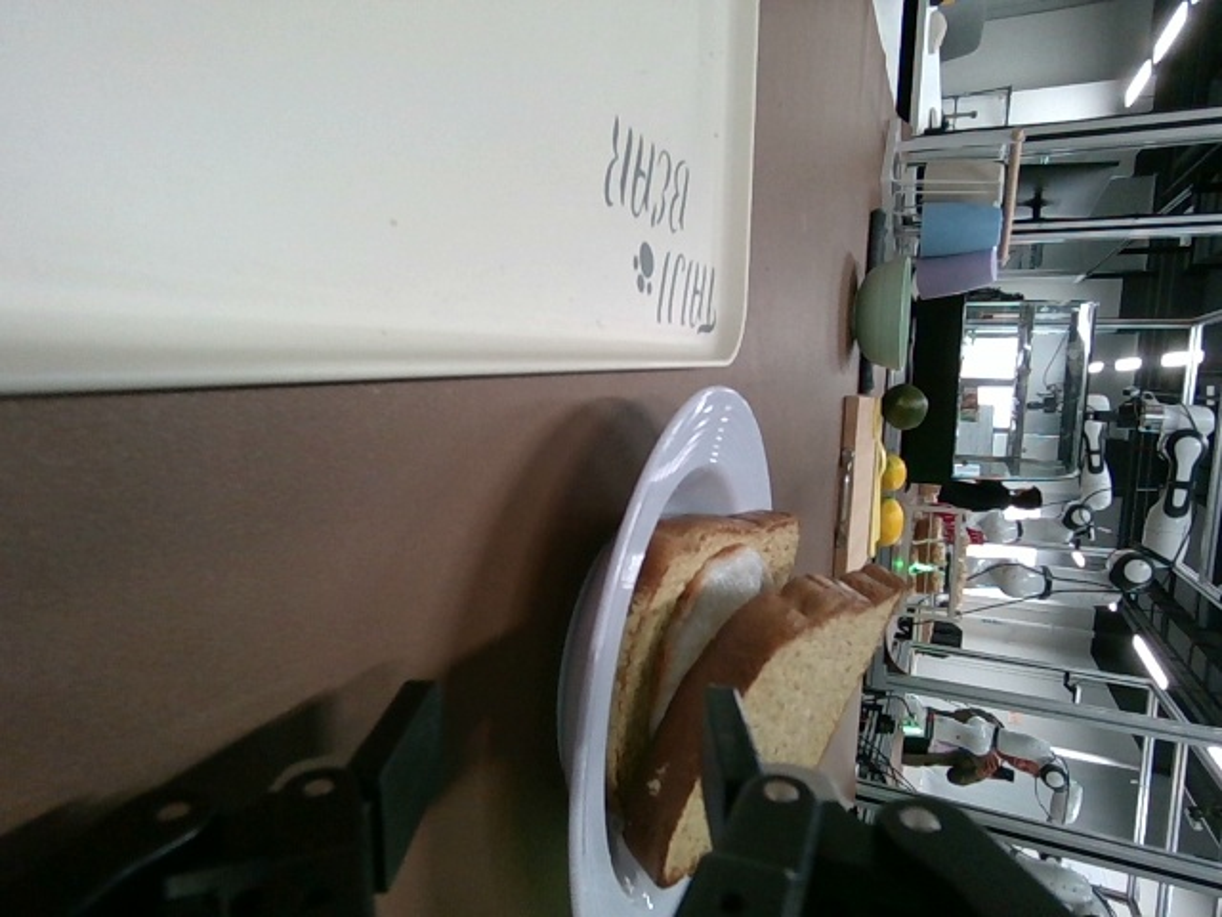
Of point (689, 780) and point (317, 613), point (689, 780) is higher.
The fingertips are 3.9 cm off the table.
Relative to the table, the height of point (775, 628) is 6.6 cm.
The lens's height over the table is 11.1 cm.
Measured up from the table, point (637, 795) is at 3.2 cm.
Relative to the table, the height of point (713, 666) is 5.1 cm.
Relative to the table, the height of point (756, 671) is 6.3 cm.
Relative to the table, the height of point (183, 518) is 0.0 cm.
